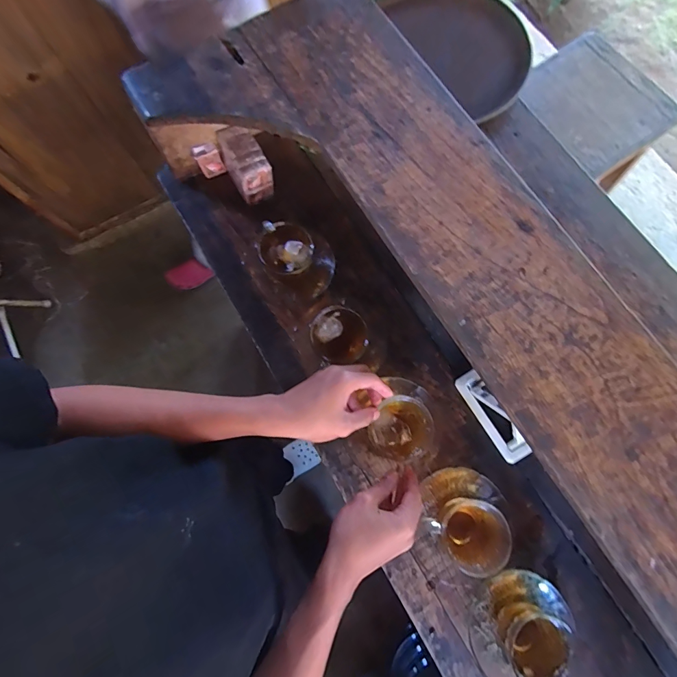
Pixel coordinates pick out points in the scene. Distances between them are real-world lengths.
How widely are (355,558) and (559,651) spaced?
11.24 inches

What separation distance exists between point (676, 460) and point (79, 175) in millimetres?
1710

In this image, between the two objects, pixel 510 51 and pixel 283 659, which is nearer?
pixel 283 659

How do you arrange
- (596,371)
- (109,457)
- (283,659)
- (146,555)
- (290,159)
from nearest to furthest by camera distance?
(146,555), (109,457), (283,659), (596,371), (290,159)

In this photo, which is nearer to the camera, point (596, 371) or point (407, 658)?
point (596, 371)

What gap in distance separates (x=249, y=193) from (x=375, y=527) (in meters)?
0.514

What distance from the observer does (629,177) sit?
5.553 feet

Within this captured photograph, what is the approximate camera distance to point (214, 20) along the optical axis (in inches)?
28.66

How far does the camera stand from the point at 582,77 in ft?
2.908

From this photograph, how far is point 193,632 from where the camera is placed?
254 mm

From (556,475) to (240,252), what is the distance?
1.749ft

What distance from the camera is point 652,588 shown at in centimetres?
38.0

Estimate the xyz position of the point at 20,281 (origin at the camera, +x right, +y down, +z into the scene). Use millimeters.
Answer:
(-1294, -230, 1553)

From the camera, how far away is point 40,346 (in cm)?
142.3

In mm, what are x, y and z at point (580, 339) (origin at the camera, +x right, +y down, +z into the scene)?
(283, 1, 446)

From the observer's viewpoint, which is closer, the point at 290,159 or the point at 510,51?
the point at 290,159

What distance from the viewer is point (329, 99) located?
53.3cm

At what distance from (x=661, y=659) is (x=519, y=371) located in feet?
1.402

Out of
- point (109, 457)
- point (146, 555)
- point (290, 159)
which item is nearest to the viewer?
point (146, 555)

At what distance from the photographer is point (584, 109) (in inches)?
33.95

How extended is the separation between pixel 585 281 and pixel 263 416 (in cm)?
41.2

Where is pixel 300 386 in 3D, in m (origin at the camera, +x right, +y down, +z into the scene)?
(-0.044, 0.056, 0.443)

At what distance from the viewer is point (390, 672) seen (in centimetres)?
108.4
